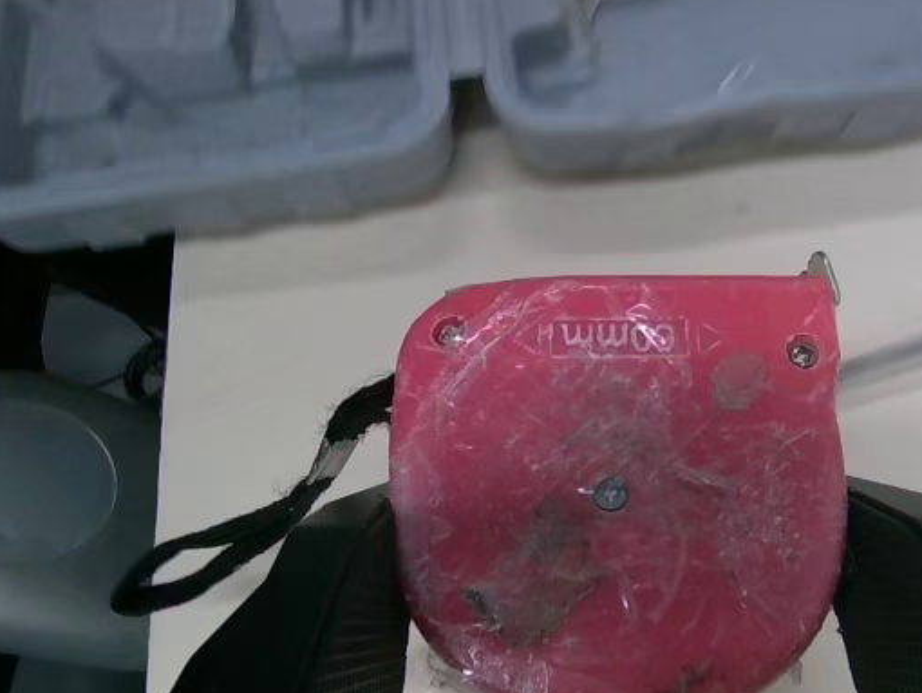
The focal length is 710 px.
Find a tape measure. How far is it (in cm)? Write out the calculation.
Location: (615, 520)
Endpoints: (394, 512), (844, 492)
Span in the image = sqrt((844 - 394)^2 + (512 - 492)^2) = 450 px
Physical span ≈ 5.5 cm
Depth = focal length * physical span / span in the image = 710 * 5.5 / 450 = 8.7 cm
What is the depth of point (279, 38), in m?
0.18
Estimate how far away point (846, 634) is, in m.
0.10
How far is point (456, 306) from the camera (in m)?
0.09
